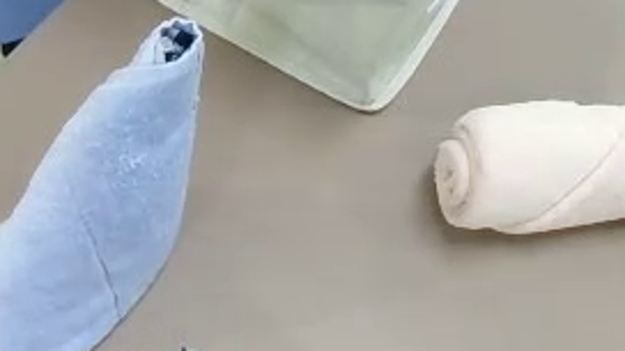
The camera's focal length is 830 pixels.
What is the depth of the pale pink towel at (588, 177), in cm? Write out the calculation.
Physical size ≈ 8.1 cm
Endpoints: (580, 106), (593, 220)
Size in the image = √((593 - 580)² + (220 - 106)²) = 115 px
Depth = focal length × physical size / size in the image = 830 × 8.1 / 115 = 58.5 cm
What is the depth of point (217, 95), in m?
0.606
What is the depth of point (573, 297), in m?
0.580
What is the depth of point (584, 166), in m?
0.555
